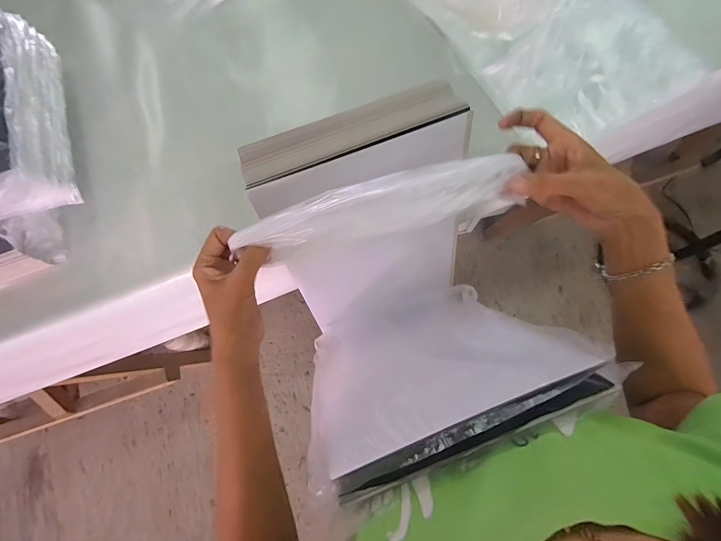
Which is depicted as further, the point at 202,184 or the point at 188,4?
the point at 188,4

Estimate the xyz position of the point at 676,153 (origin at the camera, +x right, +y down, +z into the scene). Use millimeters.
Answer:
(1057, -393, 1167)

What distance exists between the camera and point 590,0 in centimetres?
57.2

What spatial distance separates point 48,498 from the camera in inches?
41.56

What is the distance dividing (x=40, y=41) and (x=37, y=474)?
4.042 ft

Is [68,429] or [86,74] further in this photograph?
[68,429]

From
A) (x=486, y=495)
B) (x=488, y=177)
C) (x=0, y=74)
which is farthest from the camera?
(x=0, y=74)

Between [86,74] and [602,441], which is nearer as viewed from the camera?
[602,441]

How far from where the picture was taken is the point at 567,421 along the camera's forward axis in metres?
0.282

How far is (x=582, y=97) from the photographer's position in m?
0.531

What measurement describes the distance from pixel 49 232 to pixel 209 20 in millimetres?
450

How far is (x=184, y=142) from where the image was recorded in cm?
56.1

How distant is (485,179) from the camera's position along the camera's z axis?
320 mm

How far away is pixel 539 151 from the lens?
0.339m

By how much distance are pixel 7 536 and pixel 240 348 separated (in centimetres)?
135.0

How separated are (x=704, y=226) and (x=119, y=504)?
2071 mm

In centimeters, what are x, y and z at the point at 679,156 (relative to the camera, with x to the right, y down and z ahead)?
(108.0, -38.7, 118.1)

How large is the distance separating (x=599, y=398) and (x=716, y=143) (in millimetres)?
1360

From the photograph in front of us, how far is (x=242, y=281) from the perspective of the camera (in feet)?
1.016

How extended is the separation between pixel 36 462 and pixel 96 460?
171 mm

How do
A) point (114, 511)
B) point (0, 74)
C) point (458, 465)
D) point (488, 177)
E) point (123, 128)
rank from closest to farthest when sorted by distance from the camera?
point (458, 465) → point (488, 177) → point (0, 74) → point (123, 128) → point (114, 511)

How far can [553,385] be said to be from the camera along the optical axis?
28.7cm

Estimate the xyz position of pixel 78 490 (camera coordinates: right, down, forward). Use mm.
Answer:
(-865, 675, 1068)
